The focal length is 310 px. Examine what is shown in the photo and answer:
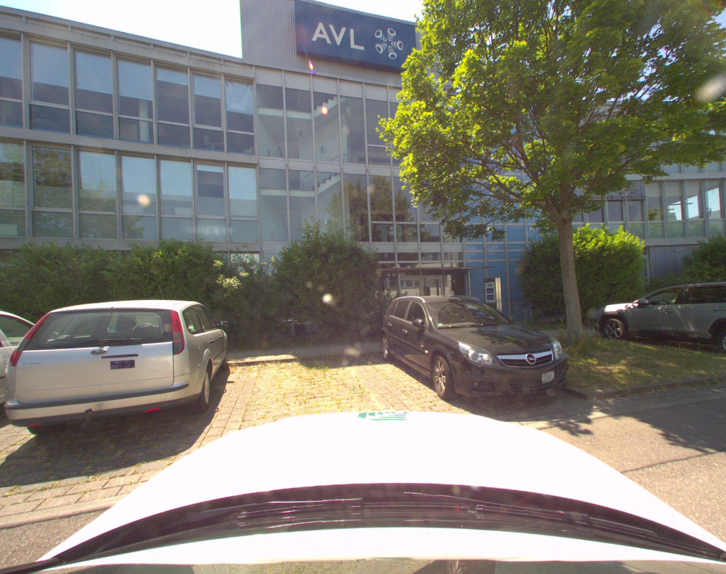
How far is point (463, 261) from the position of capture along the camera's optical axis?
1552 cm

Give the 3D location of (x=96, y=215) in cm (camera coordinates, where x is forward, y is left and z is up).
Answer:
(1182, 953, 251)

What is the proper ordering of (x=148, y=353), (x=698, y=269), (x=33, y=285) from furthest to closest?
(x=698, y=269), (x=33, y=285), (x=148, y=353)

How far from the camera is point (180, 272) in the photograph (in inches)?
344

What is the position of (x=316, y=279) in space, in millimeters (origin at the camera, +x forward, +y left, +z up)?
(9633, 1390, 222)

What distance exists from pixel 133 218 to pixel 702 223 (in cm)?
2812

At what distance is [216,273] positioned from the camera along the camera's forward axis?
9351 millimetres

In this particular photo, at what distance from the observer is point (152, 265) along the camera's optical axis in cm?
859

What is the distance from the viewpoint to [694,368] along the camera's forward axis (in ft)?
16.3

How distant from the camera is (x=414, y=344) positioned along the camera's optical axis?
5476mm

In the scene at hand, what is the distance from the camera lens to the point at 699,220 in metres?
16.6

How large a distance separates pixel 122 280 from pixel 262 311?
3.65 m

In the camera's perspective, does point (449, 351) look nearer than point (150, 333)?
No

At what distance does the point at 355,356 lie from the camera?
25.6 feet

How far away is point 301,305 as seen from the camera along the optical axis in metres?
9.71

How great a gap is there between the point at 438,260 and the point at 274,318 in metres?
10.9

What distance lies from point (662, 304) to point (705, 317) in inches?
37.8

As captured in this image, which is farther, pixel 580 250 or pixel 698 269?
pixel 698 269

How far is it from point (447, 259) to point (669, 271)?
9930 millimetres

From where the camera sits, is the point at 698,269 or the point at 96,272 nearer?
the point at 96,272

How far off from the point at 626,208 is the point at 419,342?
726 inches

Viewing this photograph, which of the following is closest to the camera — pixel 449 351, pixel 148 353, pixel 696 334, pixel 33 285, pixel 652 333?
pixel 148 353

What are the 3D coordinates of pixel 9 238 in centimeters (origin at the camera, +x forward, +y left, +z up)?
(1102, 1164, 157)
